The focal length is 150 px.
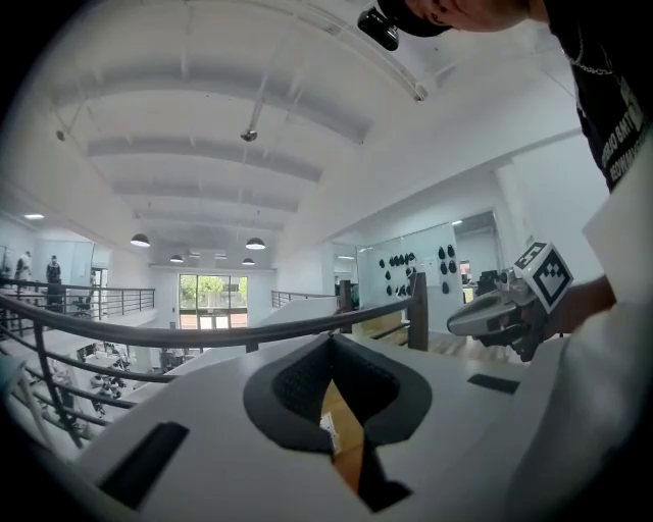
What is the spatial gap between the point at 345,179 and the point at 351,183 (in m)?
0.22

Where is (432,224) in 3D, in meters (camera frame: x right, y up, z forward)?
(2.306, 0.777, 3.025)

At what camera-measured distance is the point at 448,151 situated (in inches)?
45.60

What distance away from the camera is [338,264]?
4.38m

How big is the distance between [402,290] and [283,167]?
4.04 metres

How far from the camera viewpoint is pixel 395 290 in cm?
386.2

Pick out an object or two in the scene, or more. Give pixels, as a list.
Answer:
- card (325, 419)

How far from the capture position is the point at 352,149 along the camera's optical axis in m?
2.47

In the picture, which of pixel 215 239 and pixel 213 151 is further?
pixel 215 239

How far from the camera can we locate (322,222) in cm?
327.3

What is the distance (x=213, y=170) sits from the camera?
2.75 meters

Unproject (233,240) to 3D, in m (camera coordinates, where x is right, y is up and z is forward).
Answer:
(-3.758, 0.772, 5.519)

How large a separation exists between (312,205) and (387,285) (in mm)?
2920

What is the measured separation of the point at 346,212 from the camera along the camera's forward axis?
2.60 m

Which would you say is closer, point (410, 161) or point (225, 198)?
point (410, 161)

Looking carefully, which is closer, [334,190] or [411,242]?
[334,190]

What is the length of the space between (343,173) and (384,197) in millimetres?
1206

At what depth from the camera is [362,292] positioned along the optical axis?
4.42 meters
